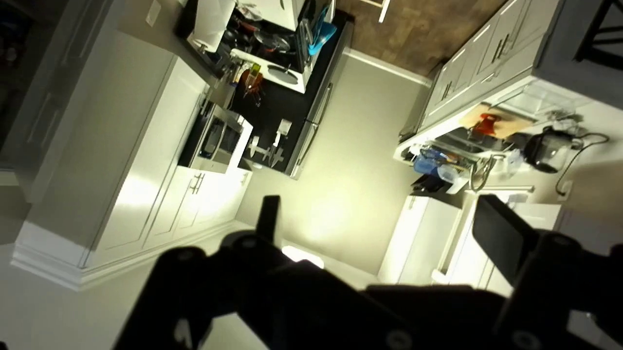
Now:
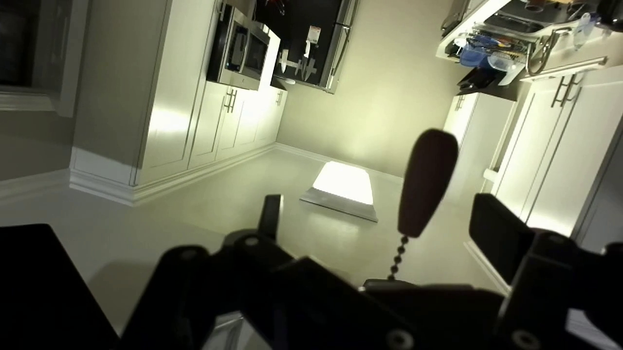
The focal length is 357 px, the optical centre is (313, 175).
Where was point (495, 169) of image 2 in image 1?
[443, 271]
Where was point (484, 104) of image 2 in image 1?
[434, 207]
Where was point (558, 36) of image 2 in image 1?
[495, 160]
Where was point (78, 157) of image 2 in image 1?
[28, 233]
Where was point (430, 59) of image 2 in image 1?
[387, 159]
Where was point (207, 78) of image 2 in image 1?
[178, 164]
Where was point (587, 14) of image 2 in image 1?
[517, 150]
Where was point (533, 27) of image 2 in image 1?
[475, 149]
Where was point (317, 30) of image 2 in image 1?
[288, 123]
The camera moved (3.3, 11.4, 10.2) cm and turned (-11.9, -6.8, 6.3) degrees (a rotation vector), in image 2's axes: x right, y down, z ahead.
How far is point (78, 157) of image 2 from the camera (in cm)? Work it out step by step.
Same point in image 1: (28, 233)
Lens distortion: small
Without the rotation = (28, 233) rotated by (11.9, 6.8, -6.3) degrees = (99, 182)
Shift in y = 182 − 157 = 25 px
Pixels from centre = 182 − 175 = 7 px
Depth = (focal length × move down − pixels from centre × move ahead) / shift = (357 × 11.4 − 7 × 10.2) / 25 = (4069.8 − 71.4) / 25 = 3998.4 / 25 = 159.9 cm
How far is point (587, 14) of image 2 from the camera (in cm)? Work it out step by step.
Same point in image 1: (517, 150)
Lens distortion: small
Without the rotation = (517, 150) rotated by (11.9, 6.8, -6.3) degrees = (580, 40)
Shift in y = 40 − 14 = 26 px
Pixels from centre = 40 − 175 = -135 px
Depth = (focal length × move down − pixels from centre × move ahead) / shift = (357 × 11.4 − (-135) × 10.2) / 26 = (4069.8 − (-1377)) / 26 = 5446.8 / 26 = 209.5 cm
